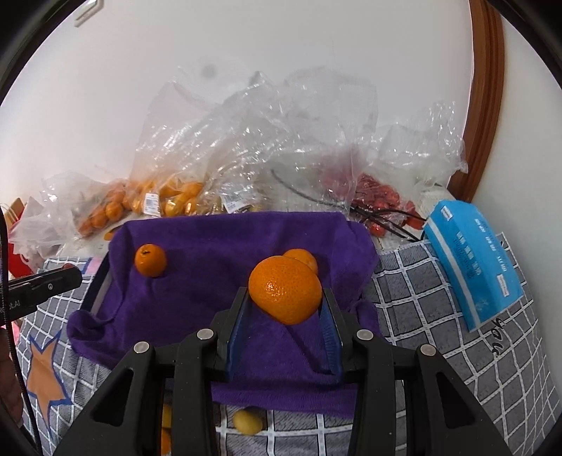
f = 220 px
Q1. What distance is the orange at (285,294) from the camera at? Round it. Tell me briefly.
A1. Roughly 0.10m.

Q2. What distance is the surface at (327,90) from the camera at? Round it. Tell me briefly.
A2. Roughly 0.16m.

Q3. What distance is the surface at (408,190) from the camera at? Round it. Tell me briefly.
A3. Roughly 0.30m.

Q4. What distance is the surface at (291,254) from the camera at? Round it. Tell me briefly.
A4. Roughly 0.22m.

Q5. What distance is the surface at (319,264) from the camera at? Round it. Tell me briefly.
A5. Roughly 0.24m.

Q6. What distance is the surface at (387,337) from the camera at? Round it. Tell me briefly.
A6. Roughly 0.18m.

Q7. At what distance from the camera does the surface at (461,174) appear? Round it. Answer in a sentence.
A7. It's about 0.37m away.

